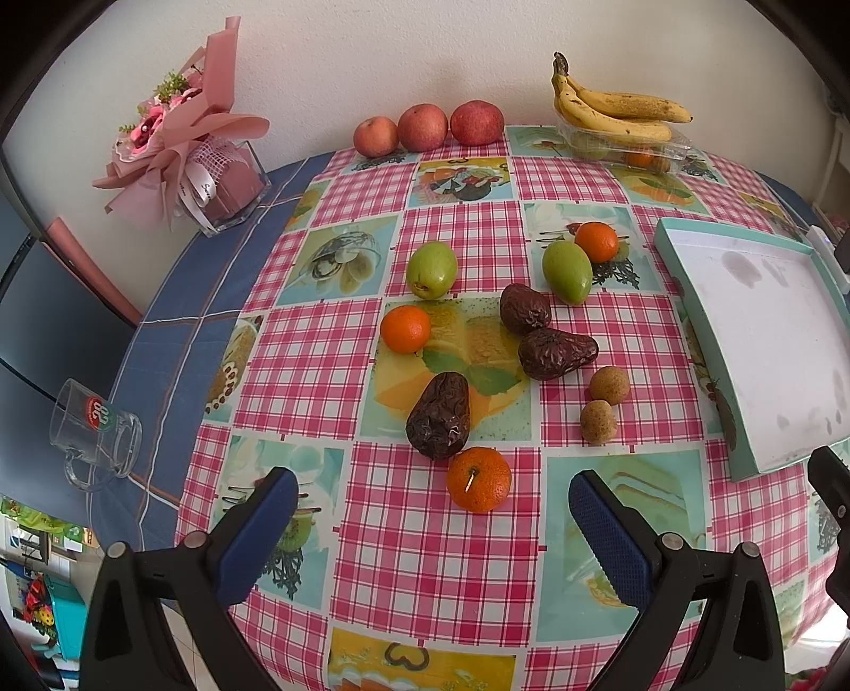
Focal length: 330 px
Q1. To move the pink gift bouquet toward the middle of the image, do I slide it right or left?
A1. right

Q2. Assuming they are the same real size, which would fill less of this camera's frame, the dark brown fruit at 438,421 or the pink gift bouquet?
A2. the pink gift bouquet

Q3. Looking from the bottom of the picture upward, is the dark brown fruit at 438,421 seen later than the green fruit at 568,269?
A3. no

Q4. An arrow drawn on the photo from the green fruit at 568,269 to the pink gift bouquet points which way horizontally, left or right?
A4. left

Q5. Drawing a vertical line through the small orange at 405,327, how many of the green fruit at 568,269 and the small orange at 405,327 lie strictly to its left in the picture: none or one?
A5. none

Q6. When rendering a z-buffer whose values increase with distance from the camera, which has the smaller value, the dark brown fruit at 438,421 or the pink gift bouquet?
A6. the dark brown fruit

